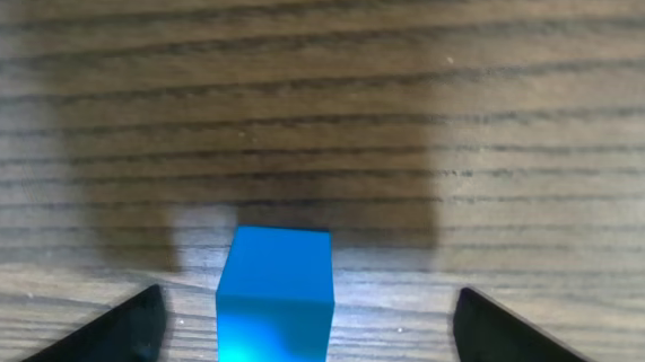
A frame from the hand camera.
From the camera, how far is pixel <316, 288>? 0.084 m.
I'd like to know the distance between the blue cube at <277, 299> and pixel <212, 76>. 0.054 m.
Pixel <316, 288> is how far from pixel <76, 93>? 0.075 m.
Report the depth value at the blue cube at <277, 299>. 0.080 m.
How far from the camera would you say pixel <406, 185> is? 0.102 m.
